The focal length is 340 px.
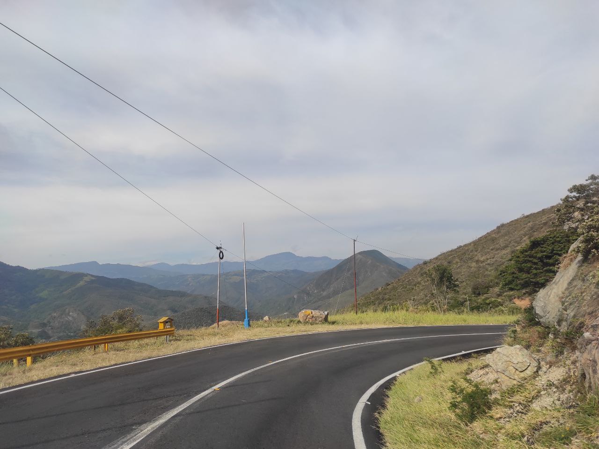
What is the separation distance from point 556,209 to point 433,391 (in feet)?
32.6

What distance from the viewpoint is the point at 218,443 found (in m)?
5.03

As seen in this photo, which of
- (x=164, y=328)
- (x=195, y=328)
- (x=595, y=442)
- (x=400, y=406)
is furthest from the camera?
(x=195, y=328)

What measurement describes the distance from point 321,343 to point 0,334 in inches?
1431

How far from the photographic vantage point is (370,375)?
32.1 feet

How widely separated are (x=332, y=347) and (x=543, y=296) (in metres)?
8.32

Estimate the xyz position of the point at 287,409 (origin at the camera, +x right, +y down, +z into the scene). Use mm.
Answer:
(-235, 3641, 6645)

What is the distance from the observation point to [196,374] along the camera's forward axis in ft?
30.0

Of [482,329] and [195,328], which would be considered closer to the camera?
[482,329]

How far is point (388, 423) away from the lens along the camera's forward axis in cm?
609

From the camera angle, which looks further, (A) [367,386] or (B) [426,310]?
(B) [426,310]

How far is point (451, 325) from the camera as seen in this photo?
73.2 feet

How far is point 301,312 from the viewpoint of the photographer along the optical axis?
2461 cm

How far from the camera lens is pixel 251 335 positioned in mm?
17578

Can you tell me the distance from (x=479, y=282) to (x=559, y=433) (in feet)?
136

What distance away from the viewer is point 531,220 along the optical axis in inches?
2120

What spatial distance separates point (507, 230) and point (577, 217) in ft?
173

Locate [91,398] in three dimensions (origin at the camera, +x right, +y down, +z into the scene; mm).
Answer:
(-4381, 3653, 7098)

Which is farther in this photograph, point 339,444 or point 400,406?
point 400,406

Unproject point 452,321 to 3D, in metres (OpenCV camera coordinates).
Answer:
(10.70, 6.77, 23.66)

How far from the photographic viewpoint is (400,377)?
923cm

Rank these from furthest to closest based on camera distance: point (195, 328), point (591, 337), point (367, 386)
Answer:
point (195, 328)
point (367, 386)
point (591, 337)

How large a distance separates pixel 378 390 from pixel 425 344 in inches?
308
